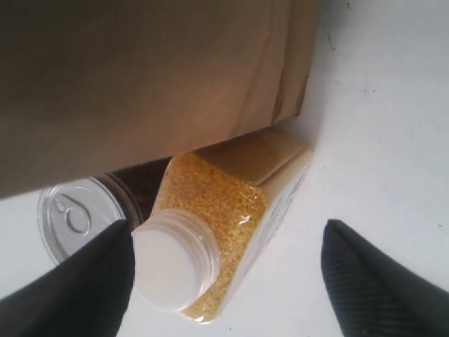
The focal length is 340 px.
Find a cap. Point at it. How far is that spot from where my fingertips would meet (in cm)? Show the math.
Where the fingertips would meet: at (228, 245), depth ≈ 12.0 cm
Cap: at (168, 264), depth ≈ 14.2 cm
Ahead = object depth − fingertip depth = 14.2 − 12.0 = 2.2 cm
Right of the fingertips ≈ -2.4 cm
Down from the fingertips ≈ 1.4 cm
Total distance = √(ahead² + right² + down²) = √(2.2² + (-2.4)² + 1.4²) = 3.5 cm
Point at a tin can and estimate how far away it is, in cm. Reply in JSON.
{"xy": [74, 213], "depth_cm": 21.9}
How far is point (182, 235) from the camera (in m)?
0.141
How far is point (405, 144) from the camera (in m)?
0.240
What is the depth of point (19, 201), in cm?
43.3
